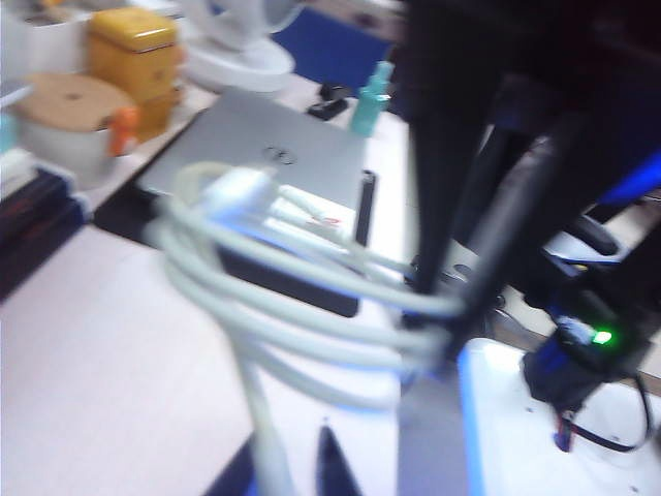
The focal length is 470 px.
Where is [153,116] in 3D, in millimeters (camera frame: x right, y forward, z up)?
(-221, 559, 158)

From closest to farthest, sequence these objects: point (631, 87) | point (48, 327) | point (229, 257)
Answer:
point (631, 87)
point (48, 327)
point (229, 257)

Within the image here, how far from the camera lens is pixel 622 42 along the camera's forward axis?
0.339 feet

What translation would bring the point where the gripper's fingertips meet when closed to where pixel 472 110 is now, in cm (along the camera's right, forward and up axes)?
(3.9, 1.1, 6.9)

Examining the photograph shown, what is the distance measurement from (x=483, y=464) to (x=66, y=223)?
40.5cm

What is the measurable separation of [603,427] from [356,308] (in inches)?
10.55

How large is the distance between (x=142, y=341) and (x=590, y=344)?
367 mm

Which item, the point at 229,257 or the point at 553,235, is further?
the point at 229,257

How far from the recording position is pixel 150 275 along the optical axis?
1.365 ft

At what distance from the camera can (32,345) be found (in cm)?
33.2

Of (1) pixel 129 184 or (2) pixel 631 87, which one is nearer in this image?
(2) pixel 631 87

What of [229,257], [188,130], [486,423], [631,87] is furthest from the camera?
[188,130]

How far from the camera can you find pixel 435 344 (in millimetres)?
112

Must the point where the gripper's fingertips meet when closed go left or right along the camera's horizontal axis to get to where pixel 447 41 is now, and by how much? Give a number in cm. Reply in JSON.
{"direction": "right", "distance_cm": 3.3}

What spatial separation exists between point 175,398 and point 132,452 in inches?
1.79

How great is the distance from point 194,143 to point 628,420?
1.839ft

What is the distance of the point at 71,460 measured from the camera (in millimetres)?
286

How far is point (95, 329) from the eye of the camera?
1.177 ft

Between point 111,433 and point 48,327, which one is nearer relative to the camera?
point 111,433

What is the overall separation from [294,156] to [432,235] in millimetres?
528

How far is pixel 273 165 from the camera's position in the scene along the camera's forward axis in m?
0.582

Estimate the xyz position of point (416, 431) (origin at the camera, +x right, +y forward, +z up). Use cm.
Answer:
(6.5, 39.3, -15.2)

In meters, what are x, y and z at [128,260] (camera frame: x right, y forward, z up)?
(-0.188, 0.420, -0.010)

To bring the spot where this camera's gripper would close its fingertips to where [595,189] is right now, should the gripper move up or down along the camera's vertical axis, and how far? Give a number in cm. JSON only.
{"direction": "up", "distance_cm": 5.1}

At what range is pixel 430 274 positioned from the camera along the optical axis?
0.113 m

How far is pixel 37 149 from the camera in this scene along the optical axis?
42.4cm

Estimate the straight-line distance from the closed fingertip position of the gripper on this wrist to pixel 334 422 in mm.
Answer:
288
